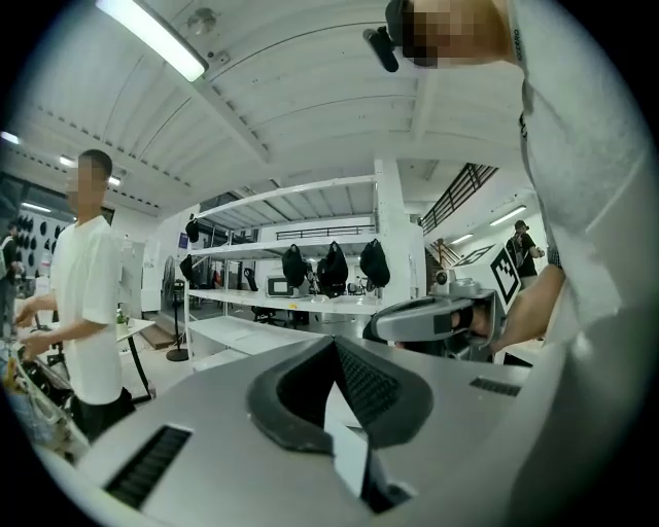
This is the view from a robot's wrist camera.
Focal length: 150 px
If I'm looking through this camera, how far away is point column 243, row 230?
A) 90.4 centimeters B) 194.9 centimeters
B
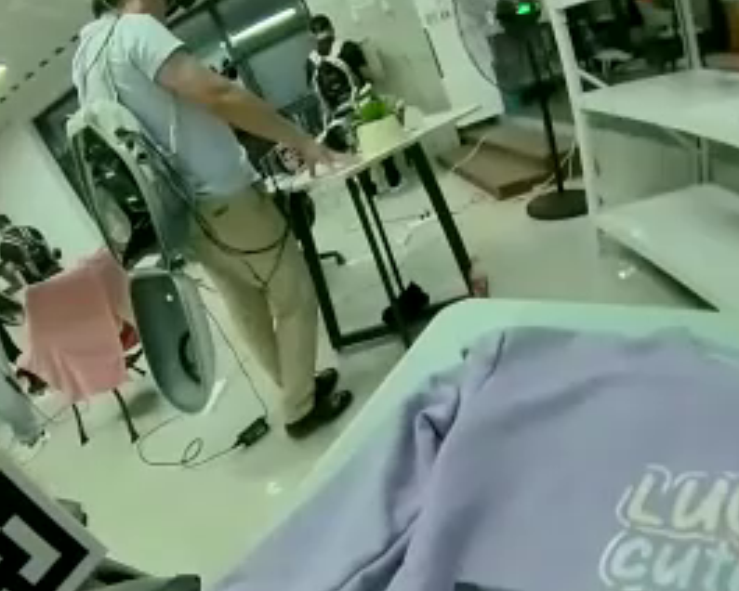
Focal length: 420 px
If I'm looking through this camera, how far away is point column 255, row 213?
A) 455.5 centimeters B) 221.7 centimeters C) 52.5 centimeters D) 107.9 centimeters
D
